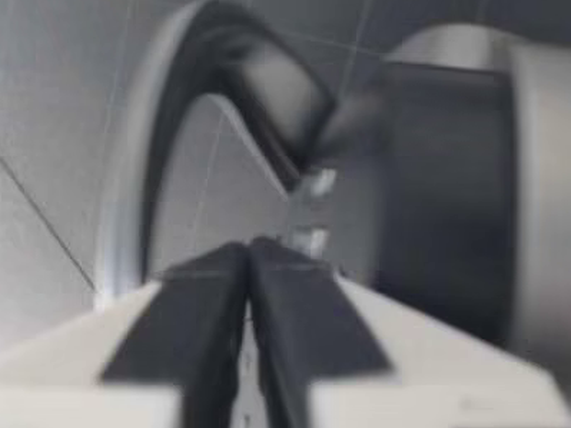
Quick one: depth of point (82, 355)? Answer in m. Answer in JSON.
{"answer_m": 0.074}
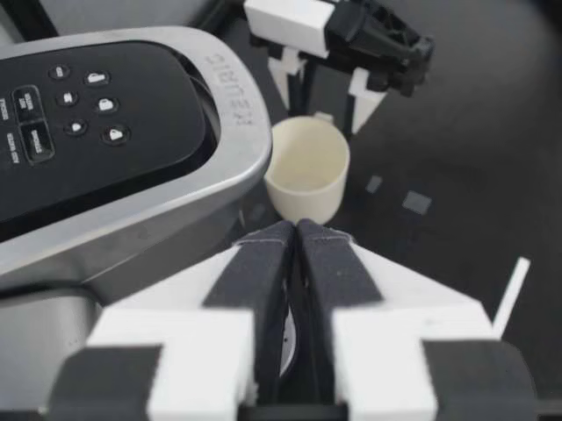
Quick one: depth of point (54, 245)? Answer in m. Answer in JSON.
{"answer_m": 0.198}
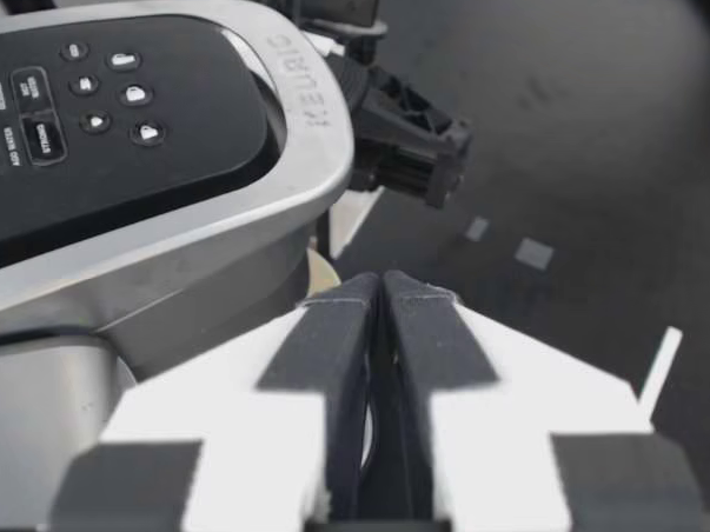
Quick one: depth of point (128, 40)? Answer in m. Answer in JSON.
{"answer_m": 0.241}
